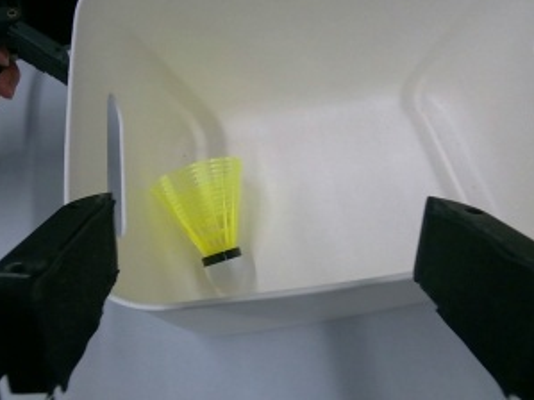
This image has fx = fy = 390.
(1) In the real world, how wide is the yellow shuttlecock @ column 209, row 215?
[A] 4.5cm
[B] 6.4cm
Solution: [A]
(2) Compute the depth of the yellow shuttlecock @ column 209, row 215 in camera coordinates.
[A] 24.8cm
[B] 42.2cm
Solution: [A]
